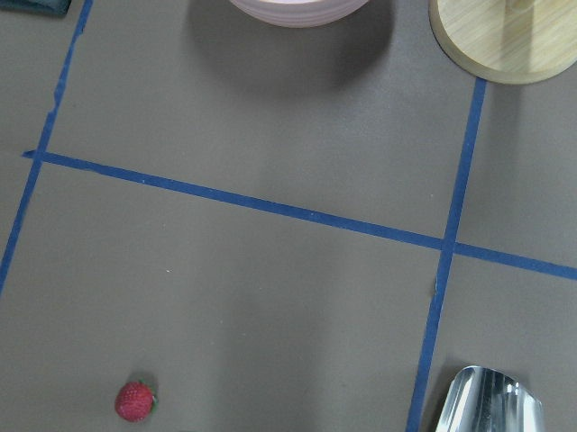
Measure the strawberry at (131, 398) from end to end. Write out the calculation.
True span ≈ 3.1 cm
Edge pixels: (121, 388), (147, 414)
Span in pixels = sqrt((147 - 121)^2 + (414 - 388)^2) = 37 px
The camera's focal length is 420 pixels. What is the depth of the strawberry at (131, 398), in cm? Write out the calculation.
Depth = focal length * true span / span in pixels = 420 * 3.1 / 37 = 35.2 cm
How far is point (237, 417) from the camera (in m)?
0.364
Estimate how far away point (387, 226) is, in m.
0.373
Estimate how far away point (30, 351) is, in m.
0.388
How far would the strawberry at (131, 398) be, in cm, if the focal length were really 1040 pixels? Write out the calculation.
Depth = focal length * true span / span in pixels = 1040 * 3.1 / 37 = 87.1 cm
